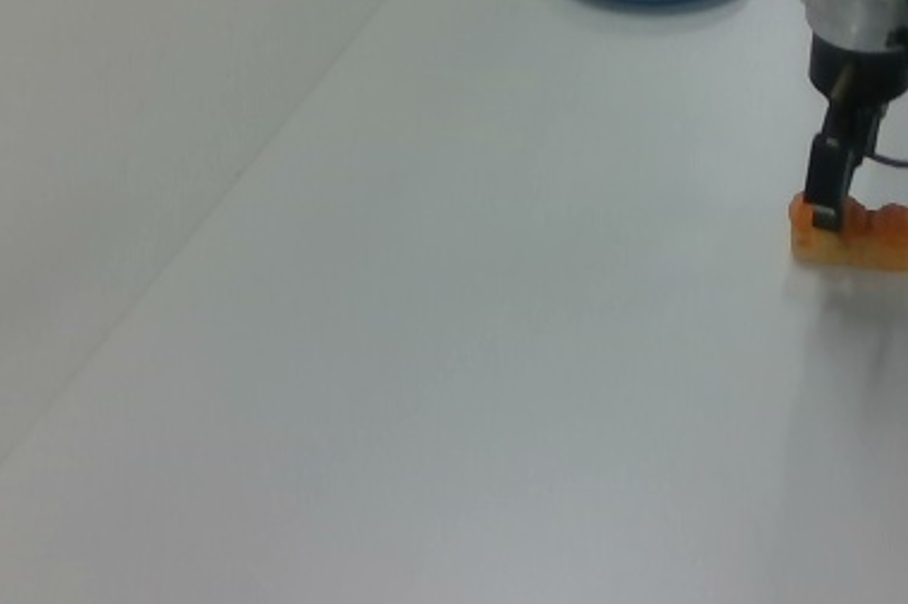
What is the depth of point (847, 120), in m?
1.062
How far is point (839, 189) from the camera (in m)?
1.062
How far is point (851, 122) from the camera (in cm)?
105.9
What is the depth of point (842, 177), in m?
1.055
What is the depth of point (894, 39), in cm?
99.9
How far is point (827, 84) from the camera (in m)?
1.053
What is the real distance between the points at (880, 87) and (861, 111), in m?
0.024
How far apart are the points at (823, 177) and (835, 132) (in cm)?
3.4
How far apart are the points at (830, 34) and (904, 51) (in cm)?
5.6
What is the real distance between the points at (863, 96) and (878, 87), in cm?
1.2
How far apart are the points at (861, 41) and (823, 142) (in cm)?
8.2
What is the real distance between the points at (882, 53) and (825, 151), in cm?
8.0
